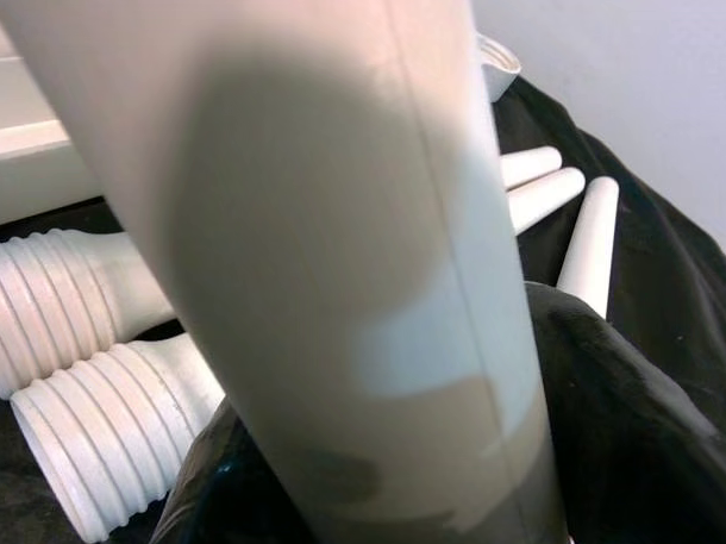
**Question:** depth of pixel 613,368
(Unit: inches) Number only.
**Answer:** 2.4

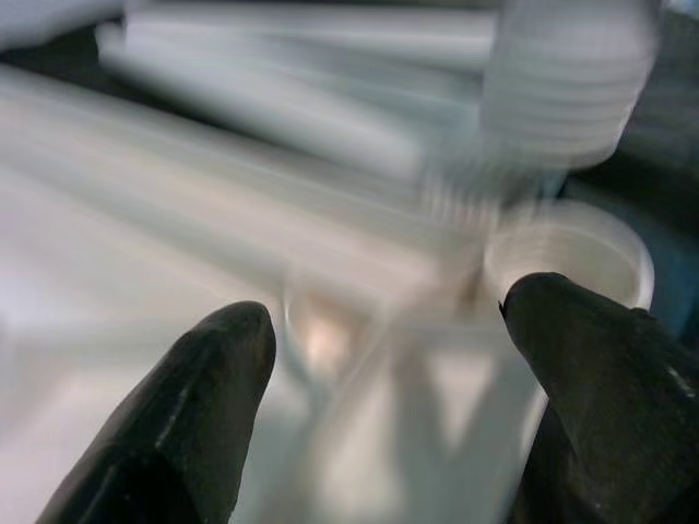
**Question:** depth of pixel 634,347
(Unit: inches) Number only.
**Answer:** 2.6

